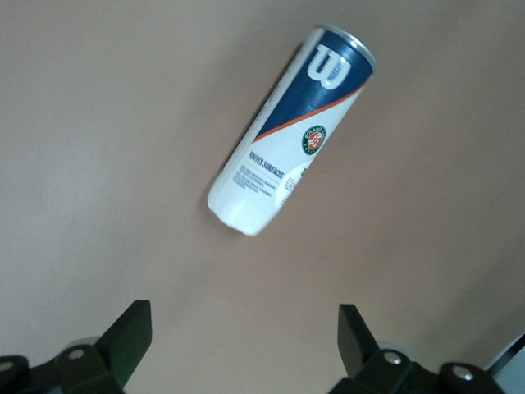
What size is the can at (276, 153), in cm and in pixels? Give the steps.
Physical span ≈ 21.3 cm
Edges: (229, 226), (352, 36)
Span in pixels = √((352 − 229)² + (226 − 36)²) = 226 px
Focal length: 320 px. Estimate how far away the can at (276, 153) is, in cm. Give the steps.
Distance from the camera = focal length × physical span / span in pixels = 320 × 21.3 / 226 = 30.2 cm
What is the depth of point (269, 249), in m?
0.424
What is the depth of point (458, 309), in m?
0.570
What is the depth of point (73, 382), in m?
0.088
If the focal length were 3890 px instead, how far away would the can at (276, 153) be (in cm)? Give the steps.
Distance from the camera = focal length × physical span / span in pixels = 3890 × 21.3 / 226 = 366.6 cm
